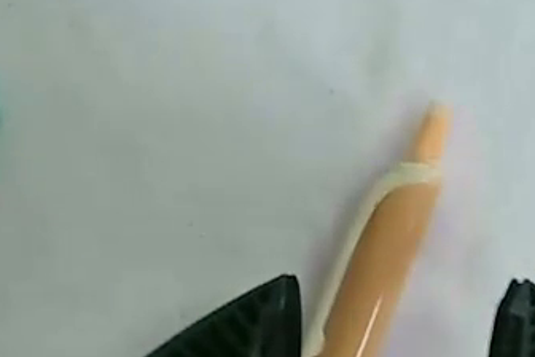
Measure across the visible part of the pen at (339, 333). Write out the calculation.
Real size ≈ 1.7 cm
Opposite edges: (312, 324), (379, 348)
Apparent size = √((379 − 312)² + (348 − 324)²) = 71 px
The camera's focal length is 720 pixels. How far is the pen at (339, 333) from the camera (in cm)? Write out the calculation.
Distance = focal length × real size ÷ apparent size = 720 × 1.7 ÷ 71 = 17.2 cm
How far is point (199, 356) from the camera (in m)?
0.110
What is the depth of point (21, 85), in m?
0.177
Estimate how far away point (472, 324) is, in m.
0.186
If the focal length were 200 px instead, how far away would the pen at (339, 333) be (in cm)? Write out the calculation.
Distance = focal length × real size ÷ apparent size = 200 × 1.7 ÷ 71 = 4.8 cm
